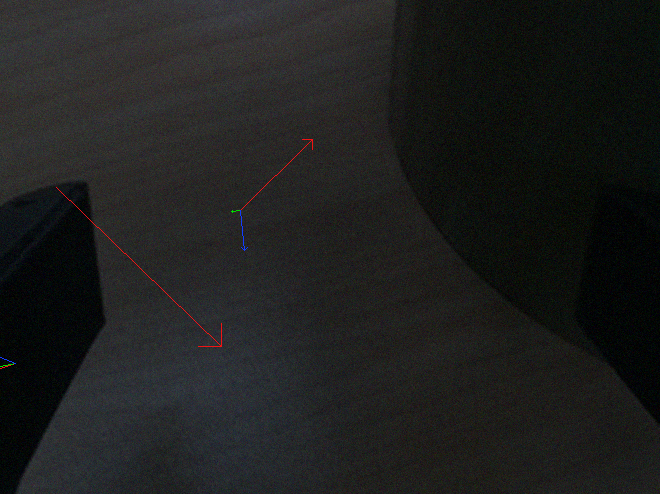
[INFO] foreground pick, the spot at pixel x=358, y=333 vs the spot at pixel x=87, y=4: The spot at pixel x=358, y=333.
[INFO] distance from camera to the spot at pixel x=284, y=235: 15.4 cm.
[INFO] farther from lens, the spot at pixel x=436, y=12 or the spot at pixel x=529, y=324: The spot at pixel x=529, y=324.
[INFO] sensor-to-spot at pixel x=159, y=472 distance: 12.3 cm.
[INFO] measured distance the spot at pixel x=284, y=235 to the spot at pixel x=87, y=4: 11.0 cm.
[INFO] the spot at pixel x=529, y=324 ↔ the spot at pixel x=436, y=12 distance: 7.3 cm.
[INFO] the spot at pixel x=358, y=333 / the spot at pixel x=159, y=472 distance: 5.1 cm.
